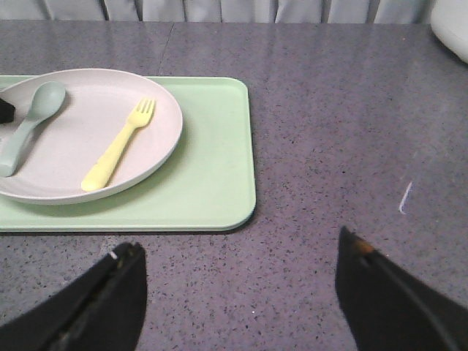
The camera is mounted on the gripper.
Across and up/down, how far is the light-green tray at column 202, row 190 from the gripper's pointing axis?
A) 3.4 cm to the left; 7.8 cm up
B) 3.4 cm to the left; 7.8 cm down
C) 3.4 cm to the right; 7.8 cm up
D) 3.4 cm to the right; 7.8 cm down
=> B
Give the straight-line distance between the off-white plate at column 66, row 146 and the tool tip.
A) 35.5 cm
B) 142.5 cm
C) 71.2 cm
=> A
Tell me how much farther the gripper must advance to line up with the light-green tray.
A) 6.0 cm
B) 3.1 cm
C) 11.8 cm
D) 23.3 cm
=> D
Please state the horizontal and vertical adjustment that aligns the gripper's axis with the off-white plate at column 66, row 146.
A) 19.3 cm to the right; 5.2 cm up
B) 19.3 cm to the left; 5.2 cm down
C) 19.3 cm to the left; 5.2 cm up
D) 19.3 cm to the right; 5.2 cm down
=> B
